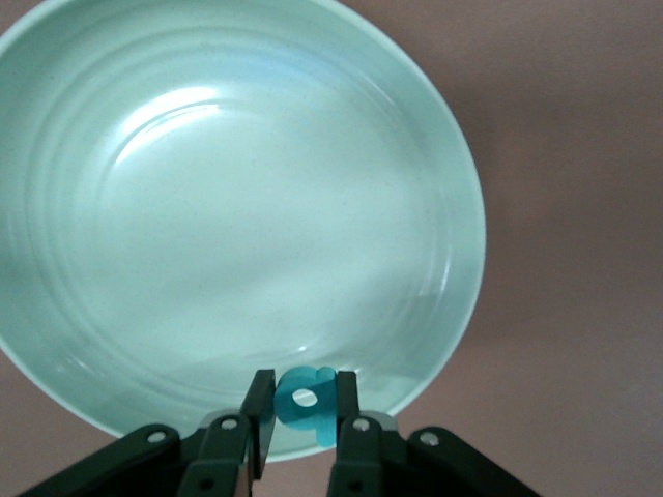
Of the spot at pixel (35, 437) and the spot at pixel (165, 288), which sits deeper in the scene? the spot at pixel (35, 437)
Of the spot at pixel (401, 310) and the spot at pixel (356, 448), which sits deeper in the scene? the spot at pixel (401, 310)
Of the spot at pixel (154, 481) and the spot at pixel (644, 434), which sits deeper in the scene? the spot at pixel (644, 434)
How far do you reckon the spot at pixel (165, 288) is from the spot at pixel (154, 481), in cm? 9.3 centimeters
